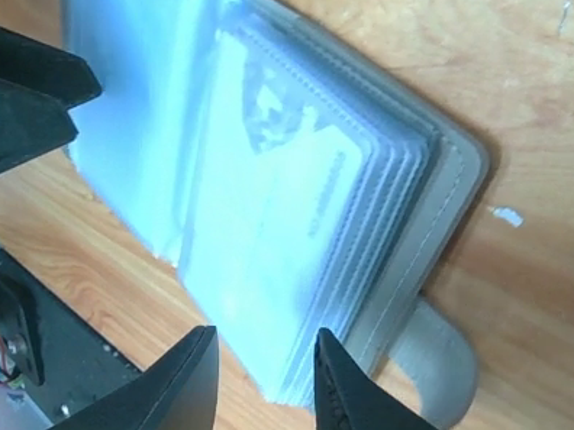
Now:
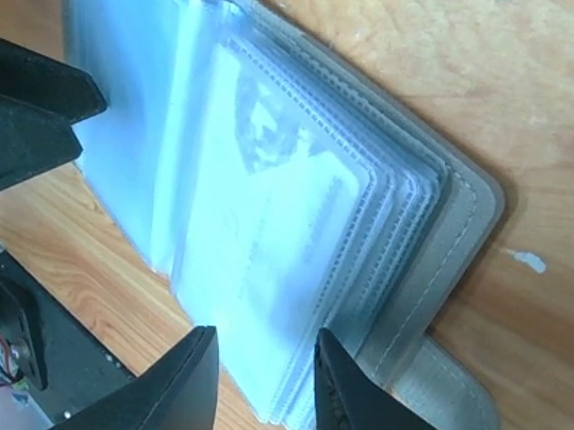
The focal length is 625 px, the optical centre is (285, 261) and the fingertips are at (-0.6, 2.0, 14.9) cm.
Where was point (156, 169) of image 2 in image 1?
[160, 156]
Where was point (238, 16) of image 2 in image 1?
[237, 4]
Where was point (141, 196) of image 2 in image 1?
[145, 182]
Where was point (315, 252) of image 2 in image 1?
[320, 224]
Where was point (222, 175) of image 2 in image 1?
[228, 158]
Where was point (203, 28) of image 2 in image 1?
[203, 16]
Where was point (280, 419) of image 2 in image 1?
[279, 395]
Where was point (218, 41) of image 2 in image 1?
[222, 28]
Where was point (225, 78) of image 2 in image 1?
[231, 64]
